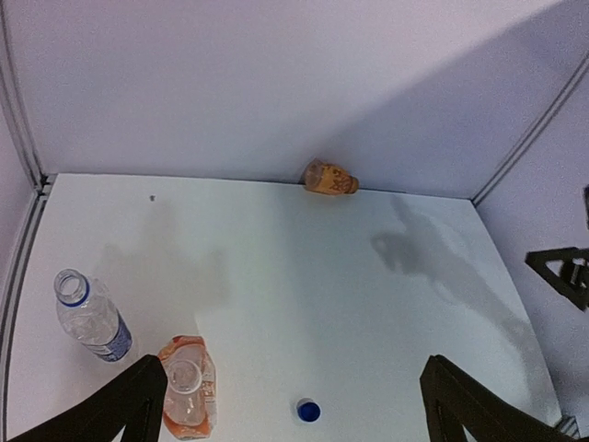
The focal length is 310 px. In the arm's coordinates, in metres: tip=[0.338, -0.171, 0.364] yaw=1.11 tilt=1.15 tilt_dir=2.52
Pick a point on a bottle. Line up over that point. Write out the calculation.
Bottle: pixel (88, 317)
Where the gripper would land: (204, 413)
Error right in the image: about -0.127 m
Error up in the image: about 0.055 m
Image right, in the arm's axes = (cos(yaw), sin(yaw)) = (cos(1.11), sin(1.11)) = (0.445, 0.896)
Image up, in the arm's axes = (-sin(yaw), cos(yaw)) = (-0.896, 0.445)
Move = error right * image right + error up * image up = -0.127 * (0.445, 0.896) + 0.055 * (-0.896, 0.445) = (-0.106, -0.089) m
New position = tip + move = (0.338, -0.171) + (-0.106, -0.089) = (0.232, -0.260) m
Distance to move = sqrt((-0.106)^2 + (-0.089)^2) = 0.138 m
Lined up already (within 0.02 m)? 0.138 >= 0.02, so no
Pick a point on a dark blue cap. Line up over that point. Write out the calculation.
Dark blue cap: pixel (307, 410)
Where the gripper would land: (204, 413)
Error right in the image: about 0.146 m
Error up in the image: about 0.014 m
Image right, in the arm's axes = (cos(yaw), sin(yaw)) = (cos(1.11), sin(1.11)) = (0.445, 0.896)
Image up, in the arm's axes = (-sin(yaw), cos(yaw)) = (-0.896, 0.445)
Move = error right * image right + error up * image up = 0.146 * (0.445, 0.896) + 0.014 * (-0.896, 0.445) = (0.052, 0.137) m
New position = tip + move = (0.338, -0.171) + (0.052, 0.137) = (0.390, -0.034) m
Distance to move = sqrt(0.052^2 + 0.137^2) = 0.147 m
Lined up already (within 0.02 m)? 0.147 >= 0.02, so no
